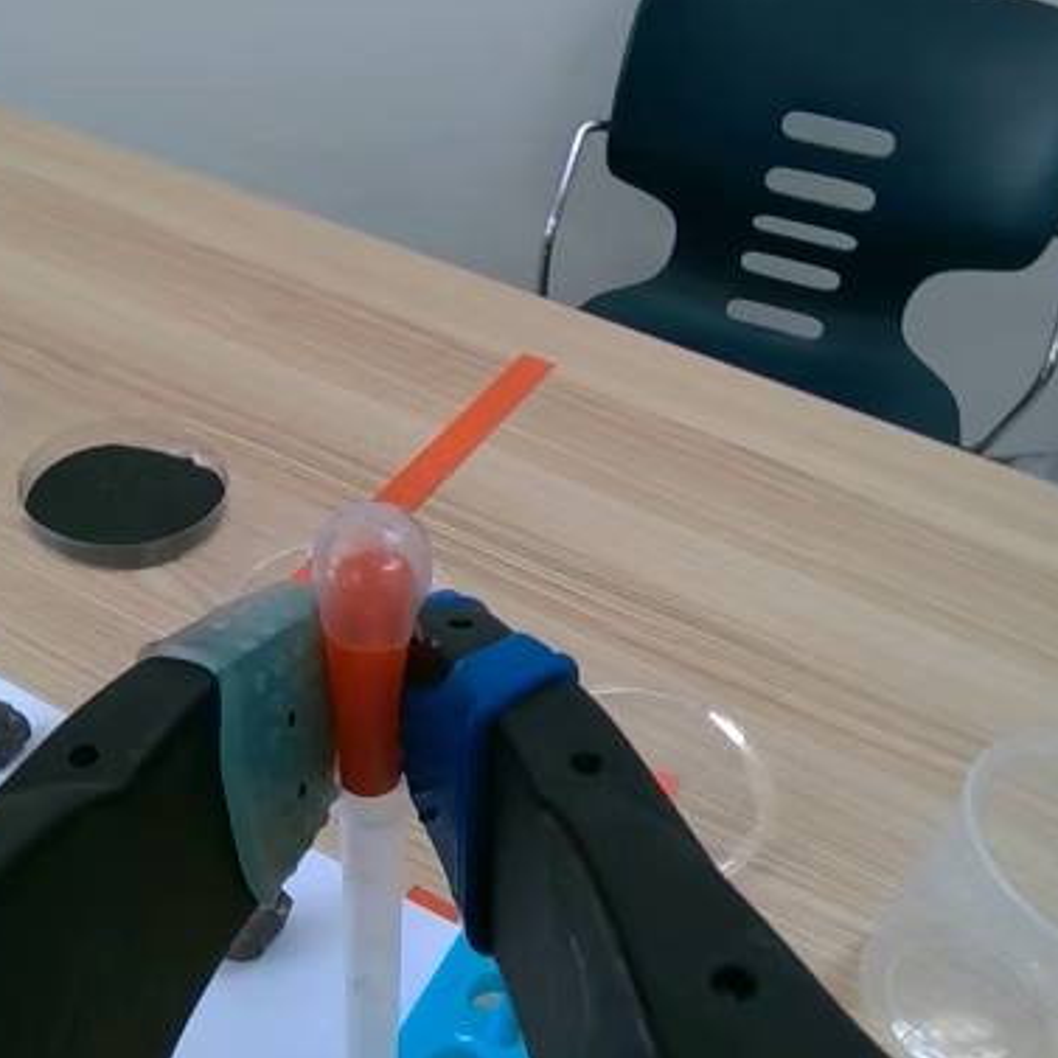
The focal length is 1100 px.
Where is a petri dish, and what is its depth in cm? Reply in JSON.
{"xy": [122, 495], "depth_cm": 48.1}
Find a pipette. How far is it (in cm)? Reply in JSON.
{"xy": [371, 557], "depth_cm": 9.9}
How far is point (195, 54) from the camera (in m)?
1.167
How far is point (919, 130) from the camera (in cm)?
103.6
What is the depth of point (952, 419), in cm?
115.7
